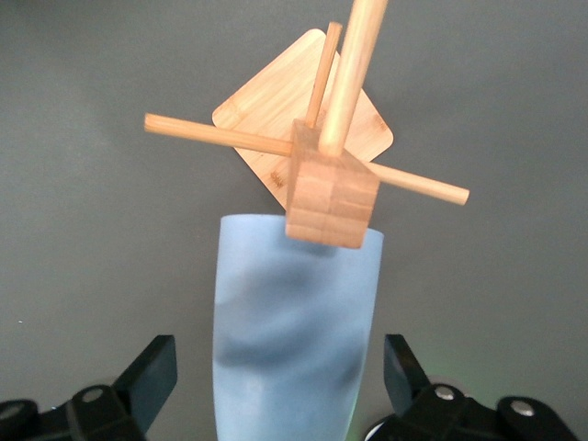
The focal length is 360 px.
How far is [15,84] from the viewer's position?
1.349 ft

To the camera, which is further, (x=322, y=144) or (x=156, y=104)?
(x=156, y=104)

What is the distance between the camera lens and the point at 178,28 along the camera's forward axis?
397 mm

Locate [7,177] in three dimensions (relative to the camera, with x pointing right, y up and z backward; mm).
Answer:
(-364, 56, -443)

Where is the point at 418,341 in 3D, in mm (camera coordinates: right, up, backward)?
(182, -178, -528)

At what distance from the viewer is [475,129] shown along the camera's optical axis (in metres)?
0.437

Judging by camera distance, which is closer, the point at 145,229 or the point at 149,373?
the point at 149,373

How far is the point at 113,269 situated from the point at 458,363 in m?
0.526

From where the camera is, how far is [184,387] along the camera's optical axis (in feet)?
1.787

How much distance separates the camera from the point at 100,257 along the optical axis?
478 millimetres

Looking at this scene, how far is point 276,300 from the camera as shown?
13.4cm

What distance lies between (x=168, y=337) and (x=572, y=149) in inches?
20.59

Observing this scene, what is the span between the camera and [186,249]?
47.7 centimetres

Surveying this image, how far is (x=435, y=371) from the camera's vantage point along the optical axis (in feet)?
1.790

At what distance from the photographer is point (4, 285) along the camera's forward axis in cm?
48.8

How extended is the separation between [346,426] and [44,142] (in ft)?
1.545

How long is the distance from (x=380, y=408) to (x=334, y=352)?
50.7 cm

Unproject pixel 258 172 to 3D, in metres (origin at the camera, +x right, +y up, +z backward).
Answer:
(-0.047, 0.061, -0.438)

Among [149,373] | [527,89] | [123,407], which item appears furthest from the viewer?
[527,89]

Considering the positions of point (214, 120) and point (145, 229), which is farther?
point (145, 229)

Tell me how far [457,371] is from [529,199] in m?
0.280

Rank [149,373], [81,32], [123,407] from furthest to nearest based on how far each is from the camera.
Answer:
[81,32]
[149,373]
[123,407]

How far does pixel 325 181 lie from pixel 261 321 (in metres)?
0.062
